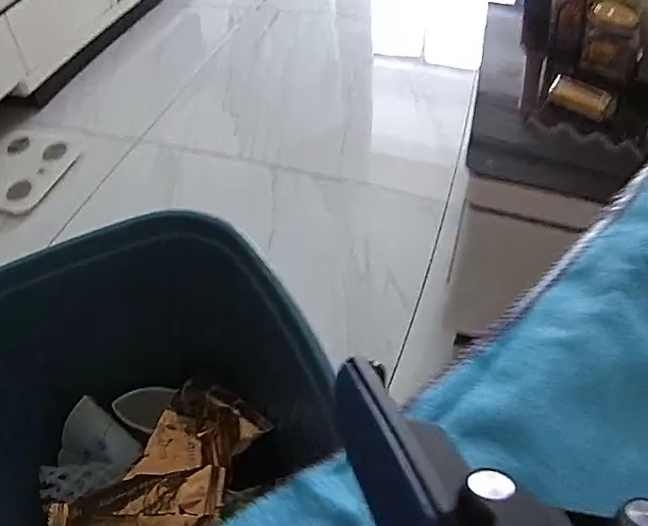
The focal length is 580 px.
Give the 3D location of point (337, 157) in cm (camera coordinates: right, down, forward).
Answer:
(3.6, -24.6, 136.0)

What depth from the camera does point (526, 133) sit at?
2.470ft

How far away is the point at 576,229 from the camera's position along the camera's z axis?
0.697m

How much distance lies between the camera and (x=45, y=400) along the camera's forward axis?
324 millimetres

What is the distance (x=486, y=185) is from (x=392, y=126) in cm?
78.2

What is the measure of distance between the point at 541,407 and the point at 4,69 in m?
1.629

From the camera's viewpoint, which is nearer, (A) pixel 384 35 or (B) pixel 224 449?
(B) pixel 224 449

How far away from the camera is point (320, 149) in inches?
54.36

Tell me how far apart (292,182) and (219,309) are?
39.89 inches

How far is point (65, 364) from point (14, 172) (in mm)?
1250

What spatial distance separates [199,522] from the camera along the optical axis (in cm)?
27.8

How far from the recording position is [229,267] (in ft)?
0.956

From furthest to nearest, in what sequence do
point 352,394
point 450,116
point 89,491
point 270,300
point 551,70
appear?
point 450,116, point 551,70, point 89,491, point 270,300, point 352,394

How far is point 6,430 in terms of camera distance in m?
0.295

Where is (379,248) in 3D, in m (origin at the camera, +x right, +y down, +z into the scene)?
(0.112, -0.027, 1.171)

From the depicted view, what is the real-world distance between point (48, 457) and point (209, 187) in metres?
1.021

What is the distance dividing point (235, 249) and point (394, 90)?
1.366 metres

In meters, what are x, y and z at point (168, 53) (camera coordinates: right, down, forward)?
(-0.475, -0.672, 1.719)

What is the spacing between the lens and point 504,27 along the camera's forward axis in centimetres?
98.2

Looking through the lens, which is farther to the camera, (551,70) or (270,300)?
(551,70)

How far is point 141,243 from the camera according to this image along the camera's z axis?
29.1cm

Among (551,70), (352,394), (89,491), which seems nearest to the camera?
(352,394)

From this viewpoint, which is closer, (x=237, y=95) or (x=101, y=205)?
(x=101, y=205)
